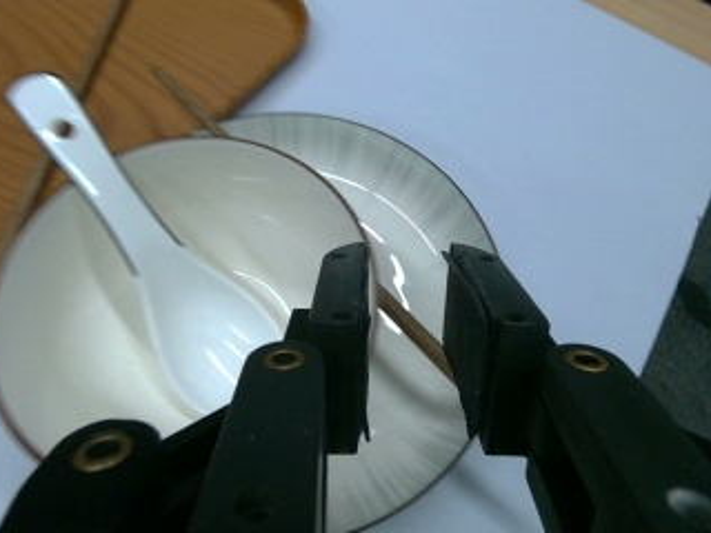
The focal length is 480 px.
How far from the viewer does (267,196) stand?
0.590 feet

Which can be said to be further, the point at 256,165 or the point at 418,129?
the point at 418,129

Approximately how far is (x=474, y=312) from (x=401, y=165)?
0.500 feet

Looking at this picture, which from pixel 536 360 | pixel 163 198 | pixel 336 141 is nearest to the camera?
pixel 536 360

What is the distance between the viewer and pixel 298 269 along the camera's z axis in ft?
0.641

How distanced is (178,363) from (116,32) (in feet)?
0.692

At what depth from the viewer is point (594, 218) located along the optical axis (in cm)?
25.3

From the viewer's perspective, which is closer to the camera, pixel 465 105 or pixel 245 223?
pixel 245 223

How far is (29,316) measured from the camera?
148mm

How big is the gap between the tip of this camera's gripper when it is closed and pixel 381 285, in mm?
108

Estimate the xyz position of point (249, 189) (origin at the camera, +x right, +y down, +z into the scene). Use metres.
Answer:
(-0.039, -0.028, 0.179)

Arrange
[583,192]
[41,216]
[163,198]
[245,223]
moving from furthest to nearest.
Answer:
[583,192], [245,223], [163,198], [41,216]

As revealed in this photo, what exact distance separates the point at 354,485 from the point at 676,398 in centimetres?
92.2

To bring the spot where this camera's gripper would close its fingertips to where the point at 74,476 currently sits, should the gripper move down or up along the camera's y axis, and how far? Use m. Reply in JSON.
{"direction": "down", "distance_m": 0.017}

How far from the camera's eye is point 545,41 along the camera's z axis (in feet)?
0.991

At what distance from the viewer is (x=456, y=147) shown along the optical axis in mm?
264

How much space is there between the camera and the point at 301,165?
16.4cm

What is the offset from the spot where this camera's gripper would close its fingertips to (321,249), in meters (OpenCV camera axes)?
(-0.024, -0.013, 0.072)

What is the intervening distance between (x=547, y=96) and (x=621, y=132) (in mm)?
47

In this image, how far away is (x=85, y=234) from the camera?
0.529ft

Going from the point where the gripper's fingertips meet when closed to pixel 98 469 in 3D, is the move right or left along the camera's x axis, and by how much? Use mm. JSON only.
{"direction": "left", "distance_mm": 40}

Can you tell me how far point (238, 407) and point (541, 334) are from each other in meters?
0.046

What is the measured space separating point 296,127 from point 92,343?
0.127 m

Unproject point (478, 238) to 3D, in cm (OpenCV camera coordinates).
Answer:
(5.4, -1.2, 20.9)

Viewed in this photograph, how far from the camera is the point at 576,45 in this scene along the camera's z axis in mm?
303

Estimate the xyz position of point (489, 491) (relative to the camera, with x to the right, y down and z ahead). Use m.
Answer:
(0.055, 0.093, 0.197)

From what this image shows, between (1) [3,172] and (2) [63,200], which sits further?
(1) [3,172]
